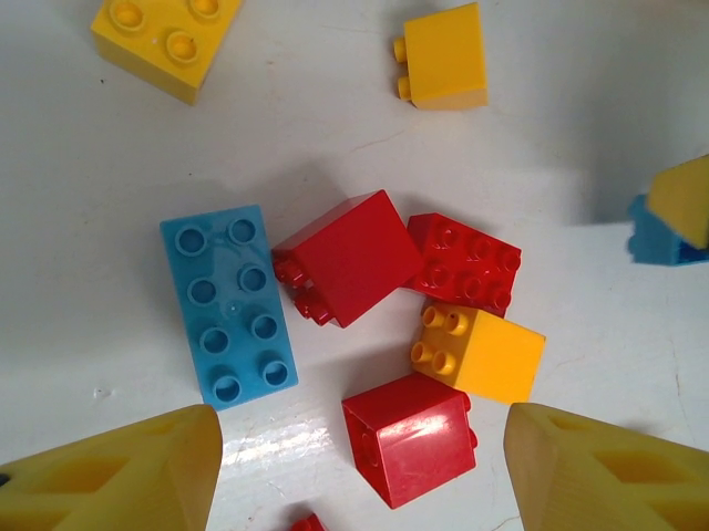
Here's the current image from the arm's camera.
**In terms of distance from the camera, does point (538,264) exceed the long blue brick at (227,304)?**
yes

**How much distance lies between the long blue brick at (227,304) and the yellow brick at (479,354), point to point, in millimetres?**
approximately 94 millimetres

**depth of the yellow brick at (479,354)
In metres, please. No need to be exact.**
approximately 0.17 metres

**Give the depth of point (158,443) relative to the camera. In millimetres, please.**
approximately 74 millimetres

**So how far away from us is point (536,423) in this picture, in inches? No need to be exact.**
approximately 3 inches

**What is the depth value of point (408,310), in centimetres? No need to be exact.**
approximately 19 centimetres

